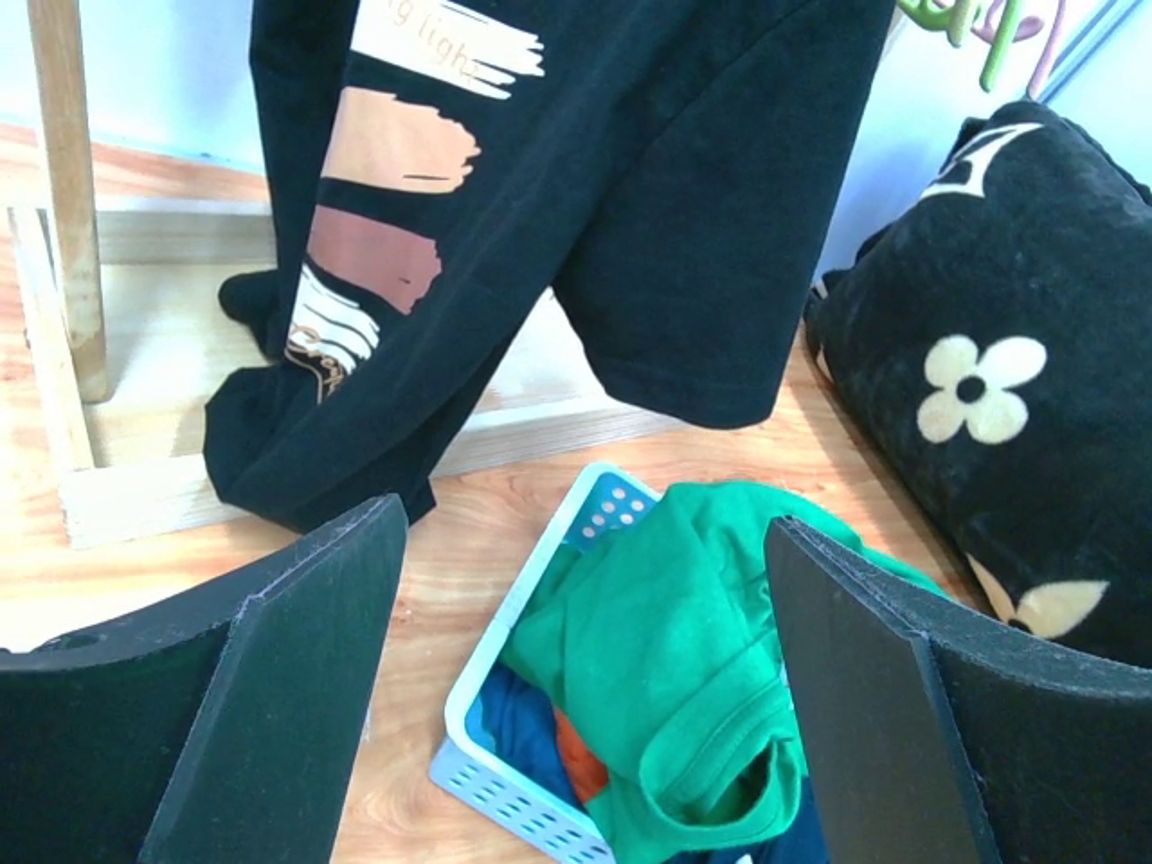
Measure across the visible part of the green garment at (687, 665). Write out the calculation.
True size ≈ 17.8 cm
Edges: (592, 816), (795, 497)
Size in pixels = √((795 − 592)² + (816 − 497)²) = 378 px
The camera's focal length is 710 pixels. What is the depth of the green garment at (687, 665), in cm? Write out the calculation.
Depth = focal length × true size / size in pixels = 710 × 17.8 / 378 = 33.4 cm
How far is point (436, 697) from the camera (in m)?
0.408
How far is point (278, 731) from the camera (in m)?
0.092
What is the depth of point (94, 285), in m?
0.363
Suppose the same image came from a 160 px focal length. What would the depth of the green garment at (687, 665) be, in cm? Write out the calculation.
Depth = focal length × true size / size in pixels = 160 × 17.8 / 378 = 7.5 cm
